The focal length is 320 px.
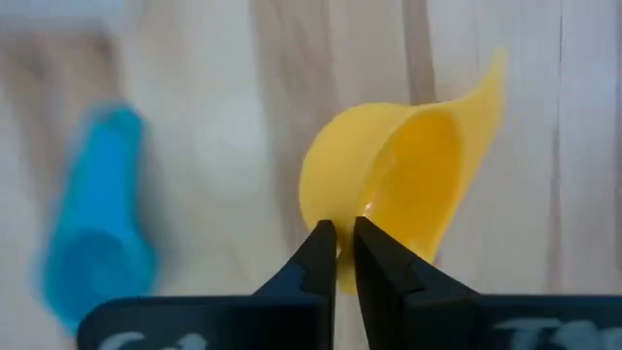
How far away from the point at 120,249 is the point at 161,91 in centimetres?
9.6

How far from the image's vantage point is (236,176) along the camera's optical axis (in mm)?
194

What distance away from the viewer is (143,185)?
19.6 centimetres

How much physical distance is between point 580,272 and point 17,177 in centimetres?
36.1

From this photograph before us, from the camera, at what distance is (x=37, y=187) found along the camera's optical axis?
197 millimetres

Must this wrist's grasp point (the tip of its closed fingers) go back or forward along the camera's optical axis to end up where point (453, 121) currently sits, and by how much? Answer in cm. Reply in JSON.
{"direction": "forward", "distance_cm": 2.3}

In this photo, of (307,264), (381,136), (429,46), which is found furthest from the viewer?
(429,46)

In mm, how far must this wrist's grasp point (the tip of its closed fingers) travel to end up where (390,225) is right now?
39

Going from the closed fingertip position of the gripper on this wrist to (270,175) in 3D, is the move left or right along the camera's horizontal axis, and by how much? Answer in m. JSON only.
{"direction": "left", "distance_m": 0.036}

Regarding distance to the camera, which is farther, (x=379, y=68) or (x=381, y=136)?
(x=379, y=68)

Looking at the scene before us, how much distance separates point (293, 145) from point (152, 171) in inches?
3.54

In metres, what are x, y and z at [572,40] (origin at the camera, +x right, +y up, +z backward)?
(0.151, 0.080, -0.181)

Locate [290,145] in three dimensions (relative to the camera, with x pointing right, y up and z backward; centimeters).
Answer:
(-1.4, 2.0, -19.1)

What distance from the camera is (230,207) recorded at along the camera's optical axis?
0.644ft

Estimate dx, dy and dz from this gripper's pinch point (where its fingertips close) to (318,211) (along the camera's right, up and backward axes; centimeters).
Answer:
(-0.8, 0.7, -0.5)

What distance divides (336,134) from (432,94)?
0.093 m

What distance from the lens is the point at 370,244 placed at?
8.3cm

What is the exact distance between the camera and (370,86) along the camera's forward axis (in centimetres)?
18.6

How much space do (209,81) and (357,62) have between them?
3.48 inches

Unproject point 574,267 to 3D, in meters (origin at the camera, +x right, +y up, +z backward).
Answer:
(0.166, -0.057, -0.197)

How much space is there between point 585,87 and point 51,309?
330 mm

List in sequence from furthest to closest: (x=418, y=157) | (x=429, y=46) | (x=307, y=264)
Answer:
(x=429, y=46), (x=418, y=157), (x=307, y=264)

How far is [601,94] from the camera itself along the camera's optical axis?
0.184 meters

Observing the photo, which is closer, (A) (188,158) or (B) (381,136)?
(B) (381,136)

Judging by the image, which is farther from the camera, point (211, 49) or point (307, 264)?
point (211, 49)

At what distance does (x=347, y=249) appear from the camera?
0.101 m

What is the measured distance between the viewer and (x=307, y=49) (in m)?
0.184
